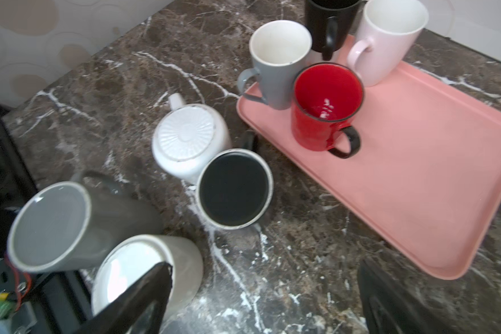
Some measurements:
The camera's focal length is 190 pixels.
(1) Suppose you trimmed away the right half of the picture. Would most of the white mug at (x=396, y=16) remain?
Solution: no
(2) If a tool must reach the handle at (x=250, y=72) from the side facing the white mug at (x=396, y=16), is that left or right, from the camera's view?
Solution: right
(3) Suppose the picture is drawn on a screen starting at its top row. Which shows up first, the white mug at (x=396, y=16) or the handle?
Solution: the white mug
